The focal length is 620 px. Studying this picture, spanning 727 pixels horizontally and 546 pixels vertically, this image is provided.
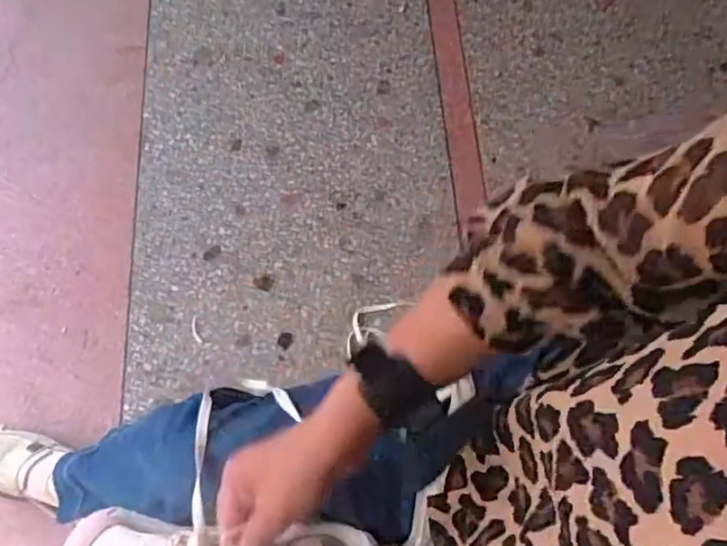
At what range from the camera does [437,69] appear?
1301 mm

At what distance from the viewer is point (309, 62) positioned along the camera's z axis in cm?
126.2

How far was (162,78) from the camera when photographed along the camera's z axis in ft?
4.081

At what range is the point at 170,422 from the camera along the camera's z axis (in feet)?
1.785

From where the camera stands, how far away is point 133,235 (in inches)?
41.47

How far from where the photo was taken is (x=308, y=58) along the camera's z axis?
1268 mm

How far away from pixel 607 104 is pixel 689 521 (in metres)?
1.242

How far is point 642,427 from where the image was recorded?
0.255m

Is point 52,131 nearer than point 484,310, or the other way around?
point 484,310

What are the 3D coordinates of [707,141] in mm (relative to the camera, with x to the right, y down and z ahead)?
(158, -61, 301)

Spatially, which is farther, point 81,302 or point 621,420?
point 81,302

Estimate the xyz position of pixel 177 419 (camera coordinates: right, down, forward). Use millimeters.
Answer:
(-169, 132, 545)

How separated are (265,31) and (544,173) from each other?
658 millimetres

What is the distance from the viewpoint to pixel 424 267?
1071 mm

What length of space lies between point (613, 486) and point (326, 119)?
3.328ft

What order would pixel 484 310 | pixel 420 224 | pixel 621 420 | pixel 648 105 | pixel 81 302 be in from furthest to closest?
pixel 648 105 → pixel 420 224 → pixel 81 302 → pixel 484 310 → pixel 621 420

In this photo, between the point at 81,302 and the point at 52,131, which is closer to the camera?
the point at 81,302

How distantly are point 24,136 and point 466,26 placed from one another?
0.959 m

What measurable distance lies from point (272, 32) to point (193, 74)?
0.200 metres

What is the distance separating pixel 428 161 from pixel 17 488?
2.782 ft

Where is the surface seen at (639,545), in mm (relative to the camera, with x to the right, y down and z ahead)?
(109, 108, 253)

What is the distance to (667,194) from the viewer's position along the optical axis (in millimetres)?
310

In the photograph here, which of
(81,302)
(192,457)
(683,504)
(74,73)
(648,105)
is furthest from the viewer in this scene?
(648,105)
